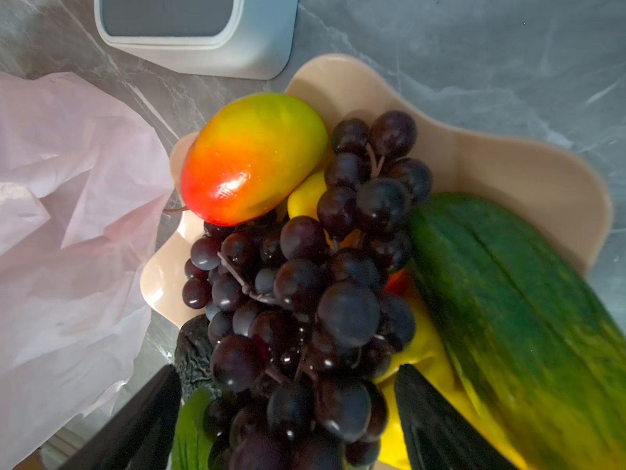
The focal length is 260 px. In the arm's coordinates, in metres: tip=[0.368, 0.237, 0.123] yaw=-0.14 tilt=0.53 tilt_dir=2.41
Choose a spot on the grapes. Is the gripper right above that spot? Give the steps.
Grapes: at (303, 304)
Going straight down, the gripper lands at: (293, 380)
Gap right in the image ≈ 0.002 m
Gap up in the image ≈ 0.027 m
Image right, in the arm's axes = (cos(yaw), sin(yaw)) = (cos(-0.14), sin(-0.14)) = (0.990, -0.140)
Image up, in the arm's axes = (-sin(yaw), cos(yaw)) = (0.140, 0.990)
Move = gap right * image right + gap up * image up = 0.002 * (0.990, -0.140) + 0.027 * (0.140, 0.990) = (0.006, 0.026) m
Target = tip + move = (0.368, 0.237) + (0.006, 0.026) = (0.374, 0.263) m
Distance to move = sqrt(0.006^2 + 0.026^2) = 0.027 m
Lined up (within 0.02 m)? 0.027 >= 0.02, so no
